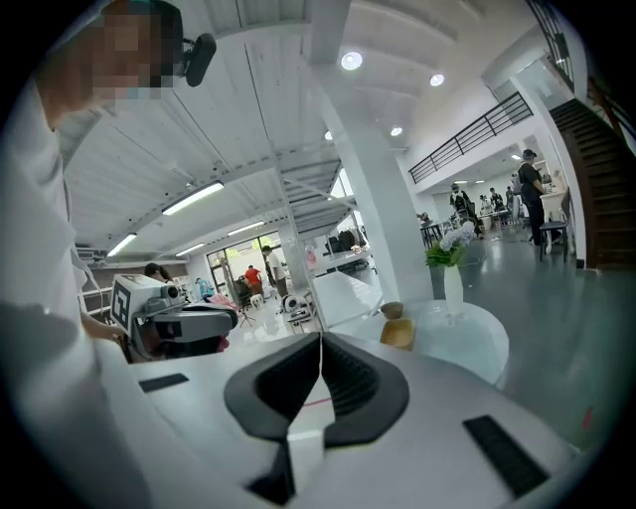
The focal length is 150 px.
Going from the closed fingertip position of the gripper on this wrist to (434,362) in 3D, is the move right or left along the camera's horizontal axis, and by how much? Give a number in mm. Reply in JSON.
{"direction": "right", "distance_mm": 61}

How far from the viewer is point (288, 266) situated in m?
4.213

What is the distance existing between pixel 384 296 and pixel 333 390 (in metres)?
0.969

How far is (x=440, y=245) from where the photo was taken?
1.450 ft

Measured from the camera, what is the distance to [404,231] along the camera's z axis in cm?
74.5

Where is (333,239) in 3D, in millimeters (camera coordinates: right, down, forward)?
(411, -576, 4691)

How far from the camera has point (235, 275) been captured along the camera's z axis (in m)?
4.284

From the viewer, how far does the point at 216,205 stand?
9.537ft

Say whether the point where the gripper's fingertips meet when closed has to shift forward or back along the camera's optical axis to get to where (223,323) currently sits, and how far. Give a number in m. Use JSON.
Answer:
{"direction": "forward", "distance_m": 0.043}

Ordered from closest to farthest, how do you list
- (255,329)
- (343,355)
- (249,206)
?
(343,355)
(255,329)
(249,206)

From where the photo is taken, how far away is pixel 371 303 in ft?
3.760

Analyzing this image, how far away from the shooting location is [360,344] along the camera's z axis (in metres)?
0.082

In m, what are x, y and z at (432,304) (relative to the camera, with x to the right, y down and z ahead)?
(0.541, 0.228, 0.608)

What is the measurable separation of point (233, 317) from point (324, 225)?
5.645ft

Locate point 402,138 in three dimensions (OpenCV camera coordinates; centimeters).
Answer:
(290.5, -418.2, 408.3)

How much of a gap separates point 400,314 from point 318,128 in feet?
7.978

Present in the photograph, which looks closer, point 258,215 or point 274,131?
point 274,131

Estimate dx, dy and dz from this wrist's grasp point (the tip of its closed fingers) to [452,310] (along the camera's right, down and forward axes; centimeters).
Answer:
(54.7, 16.4, 37.1)

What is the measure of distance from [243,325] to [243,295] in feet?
4.079

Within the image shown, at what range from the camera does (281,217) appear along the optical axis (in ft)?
13.913

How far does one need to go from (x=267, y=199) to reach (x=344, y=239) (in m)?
2.540

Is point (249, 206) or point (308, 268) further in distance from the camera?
point (249, 206)

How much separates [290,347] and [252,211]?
428.4 centimetres

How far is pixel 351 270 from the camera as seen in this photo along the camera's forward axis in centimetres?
394.7

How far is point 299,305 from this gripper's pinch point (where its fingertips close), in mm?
3232

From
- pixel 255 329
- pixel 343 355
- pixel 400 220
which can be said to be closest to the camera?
pixel 343 355

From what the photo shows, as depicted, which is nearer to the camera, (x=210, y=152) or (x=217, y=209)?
(x=210, y=152)
